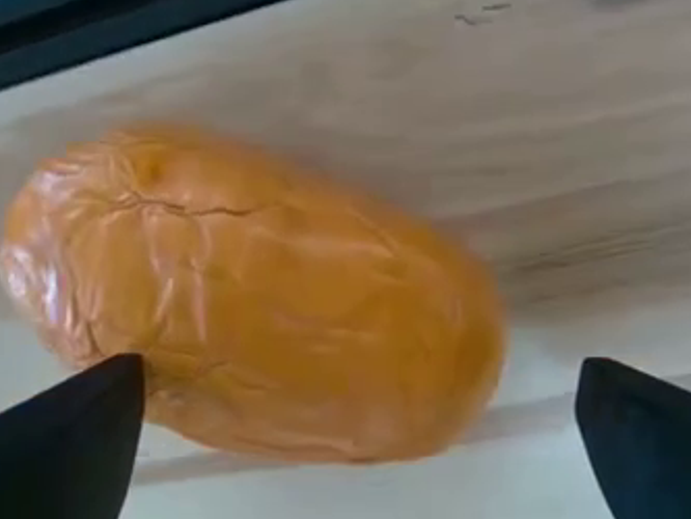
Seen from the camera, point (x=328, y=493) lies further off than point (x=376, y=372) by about 31 millimeters.
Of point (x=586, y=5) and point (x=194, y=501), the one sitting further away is point (x=194, y=501).
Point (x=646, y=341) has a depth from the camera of 136 millimeters.
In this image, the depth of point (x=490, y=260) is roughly 138 millimeters.
